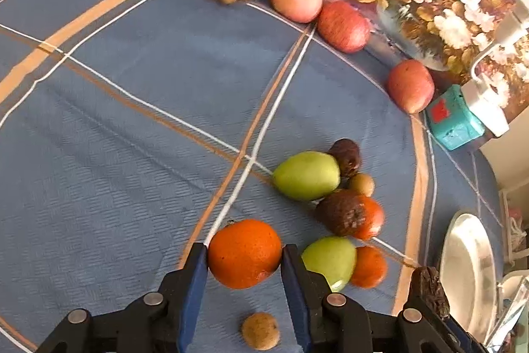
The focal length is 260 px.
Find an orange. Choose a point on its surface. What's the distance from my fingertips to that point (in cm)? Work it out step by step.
Where the fingertips would meet: pixel (240, 248), depth: about 13.1 cm
Orange: pixel (244, 253), depth: about 10.6 cm
Forward = object depth - fingertip depth = 10.6 - 13.1 = -2.5 cm
Right of the fingertips: about 0.2 cm
Down from the fingertips: about -0.5 cm
Total distance = sqrt(forward^2 + right^2 + down^2) = sqrt((-2.5)^2 + 0.2^2 + (-0.5)^2) = 2.6 cm
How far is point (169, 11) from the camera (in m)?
0.24
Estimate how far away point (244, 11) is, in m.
0.28
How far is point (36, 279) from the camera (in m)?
0.12
